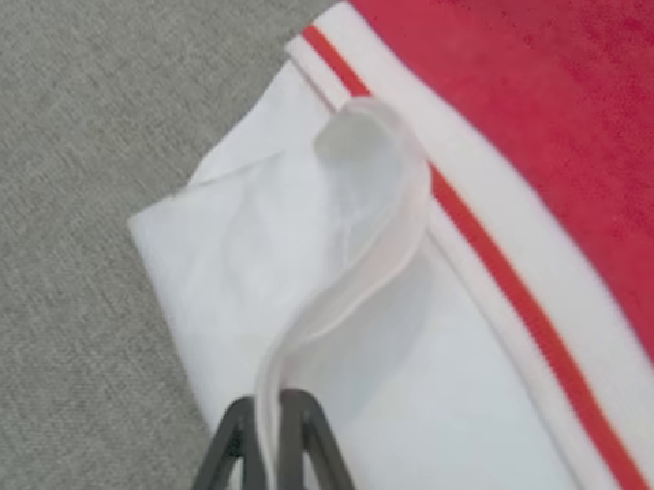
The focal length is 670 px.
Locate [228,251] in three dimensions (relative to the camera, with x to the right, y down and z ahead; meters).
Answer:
(-0.018, 0.001, 0.123)

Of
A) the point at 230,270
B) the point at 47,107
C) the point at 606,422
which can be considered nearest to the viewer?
the point at 606,422

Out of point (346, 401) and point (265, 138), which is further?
point (265, 138)

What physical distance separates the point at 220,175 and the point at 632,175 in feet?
0.257

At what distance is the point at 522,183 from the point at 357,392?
4.5 centimetres

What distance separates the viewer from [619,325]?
0.106m

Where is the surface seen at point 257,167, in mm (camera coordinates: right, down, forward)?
(-14, -15, 133)

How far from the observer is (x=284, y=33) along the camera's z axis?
0.572 feet

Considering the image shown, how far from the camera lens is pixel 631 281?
10.9 cm

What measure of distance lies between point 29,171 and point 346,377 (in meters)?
0.099

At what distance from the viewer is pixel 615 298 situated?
108mm

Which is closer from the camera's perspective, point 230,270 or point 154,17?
point 230,270

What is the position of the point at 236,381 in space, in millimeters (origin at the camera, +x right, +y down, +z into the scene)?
(-15, 23, 110)

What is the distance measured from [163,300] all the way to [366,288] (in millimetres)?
43

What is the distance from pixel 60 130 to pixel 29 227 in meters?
0.028

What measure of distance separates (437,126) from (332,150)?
0.064ft

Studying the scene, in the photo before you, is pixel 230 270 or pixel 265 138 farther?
pixel 265 138

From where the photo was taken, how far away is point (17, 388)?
0.130 metres

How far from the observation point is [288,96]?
0.503ft

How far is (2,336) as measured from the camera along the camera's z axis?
0.451ft

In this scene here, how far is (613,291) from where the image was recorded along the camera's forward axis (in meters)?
0.108

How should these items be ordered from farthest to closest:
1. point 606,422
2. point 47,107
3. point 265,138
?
point 47,107
point 265,138
point 606,422

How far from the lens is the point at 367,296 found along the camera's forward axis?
11.2 cm
